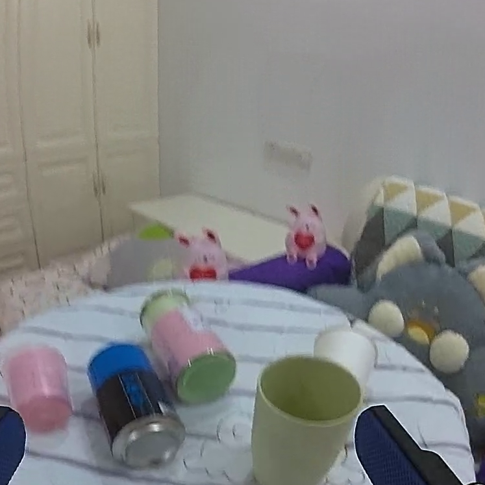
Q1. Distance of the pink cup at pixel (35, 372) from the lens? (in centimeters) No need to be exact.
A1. 35 centimeters.

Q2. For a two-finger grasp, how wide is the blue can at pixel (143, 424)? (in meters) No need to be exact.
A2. 0.06 meters.

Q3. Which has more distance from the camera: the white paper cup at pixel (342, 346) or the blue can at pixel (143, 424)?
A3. The white paper cup.

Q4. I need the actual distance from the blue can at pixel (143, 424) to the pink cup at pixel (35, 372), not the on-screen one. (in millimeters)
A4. 123 millimeters.

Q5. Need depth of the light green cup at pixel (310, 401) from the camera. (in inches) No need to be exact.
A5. 12 inches.

